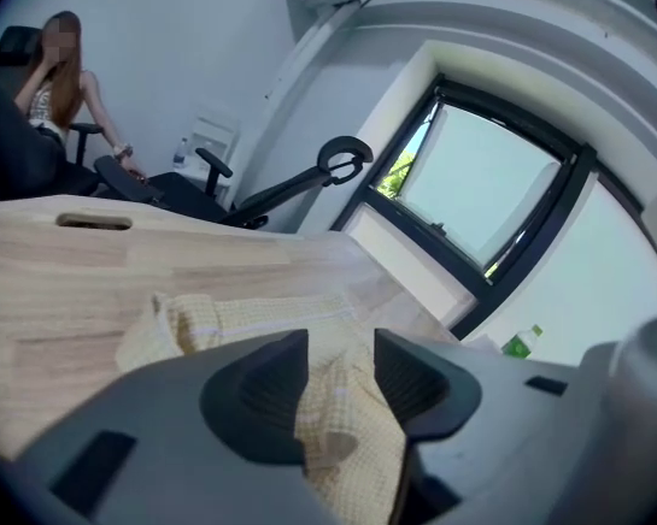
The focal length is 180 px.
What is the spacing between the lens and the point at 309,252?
0.412 m

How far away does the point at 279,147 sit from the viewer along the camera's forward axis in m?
1.129

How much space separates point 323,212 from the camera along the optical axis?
3.240ft

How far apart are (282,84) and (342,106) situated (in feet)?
1.527

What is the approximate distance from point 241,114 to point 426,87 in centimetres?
133.3

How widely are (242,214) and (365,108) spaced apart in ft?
2.523

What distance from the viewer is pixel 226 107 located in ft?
3.241

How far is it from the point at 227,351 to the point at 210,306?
0.477 feet

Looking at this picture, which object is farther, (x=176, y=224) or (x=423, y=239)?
(x=423, y=239)

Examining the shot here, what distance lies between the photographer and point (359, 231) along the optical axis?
1108mm

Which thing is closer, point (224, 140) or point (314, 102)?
point (314, 102)

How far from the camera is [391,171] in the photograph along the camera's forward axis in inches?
40.46

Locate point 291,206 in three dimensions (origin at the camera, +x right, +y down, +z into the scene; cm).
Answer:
(-21.7, -31.9, 99.9)

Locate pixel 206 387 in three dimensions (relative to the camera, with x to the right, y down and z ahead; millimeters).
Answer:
(-41, 43, 50)

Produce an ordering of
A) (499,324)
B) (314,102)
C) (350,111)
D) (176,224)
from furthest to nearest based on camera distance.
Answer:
1. (314,102)
2. (350,111)
3. (499,324)
4. (176,224)

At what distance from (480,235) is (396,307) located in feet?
2.899

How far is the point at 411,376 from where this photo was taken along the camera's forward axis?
0.219ft

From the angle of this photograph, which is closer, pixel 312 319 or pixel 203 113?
pixel 312 319

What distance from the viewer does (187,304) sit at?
173mm

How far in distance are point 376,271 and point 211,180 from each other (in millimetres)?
931

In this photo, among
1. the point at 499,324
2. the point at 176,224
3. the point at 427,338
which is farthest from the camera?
the point at 499,324

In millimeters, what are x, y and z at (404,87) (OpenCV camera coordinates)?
(369, -860, 611)

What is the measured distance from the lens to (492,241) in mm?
815
